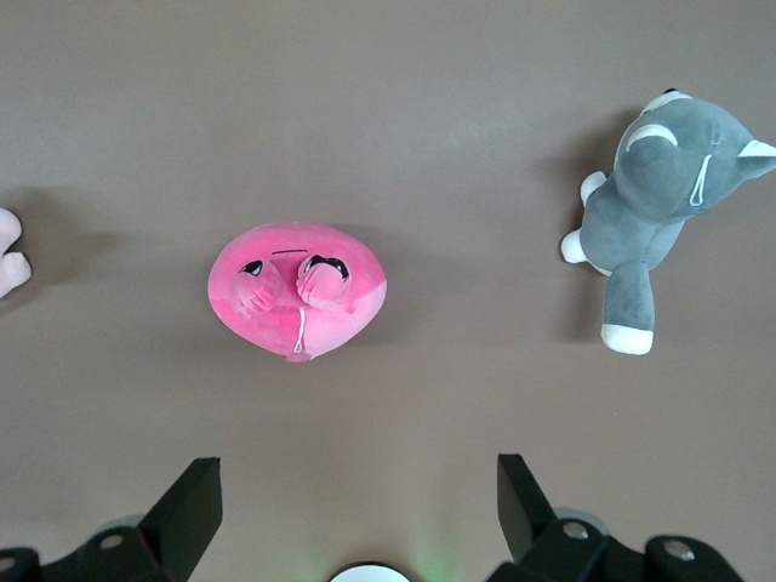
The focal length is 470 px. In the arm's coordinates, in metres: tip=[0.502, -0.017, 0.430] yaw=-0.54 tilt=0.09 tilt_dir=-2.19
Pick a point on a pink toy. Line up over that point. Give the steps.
Pink toy: pixel (295, 287)
Where the gripper would land: (379, 281)
Gap right in the picture: about -0.078 m
Gap up in the picture: about 0.007 m
Picture right, in the arm's axes = (cos(yaw), sin(yaw)) = (cos(-0.54), sin(-0.54)) = (0.858, -0.514)
Picture up, in the arm's axes = (-sin(yaw), cos(yaw)) = (0.514, 0.858)
Move = gap right * picture right + gap up * picture up = -0.078 * (0.858, -0.514) + 0.007 * (0.514, 0.858) = (-0.063, 0.046) m
Target = tip + move = (0.502, -0.017) + (-0.063, 0.046) = (0.439, 0.029) m
Length of the move = sqrt((-0.063)^2 + 0.046^2) = 0.078 m
Lined up to begin with (within 0.02 m)? 0.078 >= 0.02, so no
